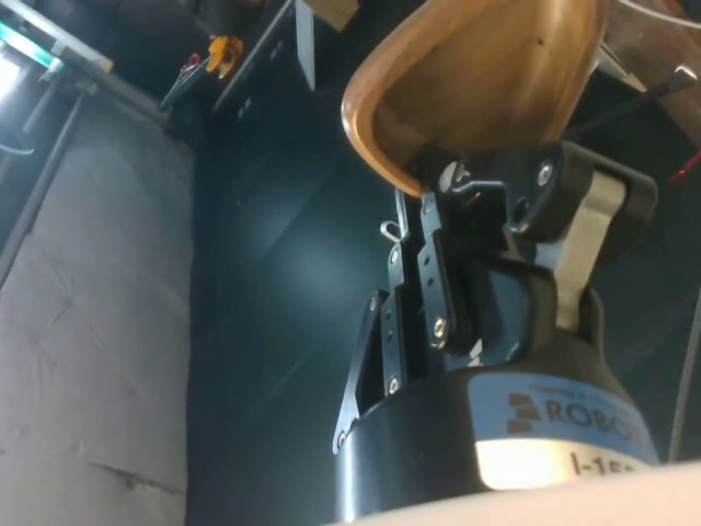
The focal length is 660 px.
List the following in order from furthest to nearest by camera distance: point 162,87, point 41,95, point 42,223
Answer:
point 162,87, point 41,95, point 42,223

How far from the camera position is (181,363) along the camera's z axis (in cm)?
250.5

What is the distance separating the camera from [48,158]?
3.036 m

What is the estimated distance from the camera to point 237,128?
3.980m

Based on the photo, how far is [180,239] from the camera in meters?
3.325

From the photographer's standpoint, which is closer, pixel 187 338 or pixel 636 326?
pixel 636 326

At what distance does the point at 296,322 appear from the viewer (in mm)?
2340

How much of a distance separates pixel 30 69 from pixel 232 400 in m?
2.568

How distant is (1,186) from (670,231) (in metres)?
2.360

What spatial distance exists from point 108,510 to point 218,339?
0.971 meters

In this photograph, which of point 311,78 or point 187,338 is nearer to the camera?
point 187,338

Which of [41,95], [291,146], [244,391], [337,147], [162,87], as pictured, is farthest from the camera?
[162,87]

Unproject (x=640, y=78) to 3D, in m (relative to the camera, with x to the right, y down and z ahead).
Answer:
(0.494, -0.337, 1.156)

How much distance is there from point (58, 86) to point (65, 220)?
57.56 inches

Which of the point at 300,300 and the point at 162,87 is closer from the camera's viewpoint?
the point at 300,300

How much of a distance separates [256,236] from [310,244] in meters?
0.469

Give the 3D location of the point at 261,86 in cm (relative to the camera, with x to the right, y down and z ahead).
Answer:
(-55.7, -114.4, 406.2)

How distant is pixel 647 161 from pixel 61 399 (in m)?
1.649

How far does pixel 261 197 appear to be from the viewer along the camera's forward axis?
124.71 inches

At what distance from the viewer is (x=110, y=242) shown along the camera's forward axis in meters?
2.819

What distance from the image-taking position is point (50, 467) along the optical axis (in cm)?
171.5

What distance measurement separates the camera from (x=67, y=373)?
2.028 metres

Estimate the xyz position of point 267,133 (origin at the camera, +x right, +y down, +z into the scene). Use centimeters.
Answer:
(-45.6, -75.6, 357.0)
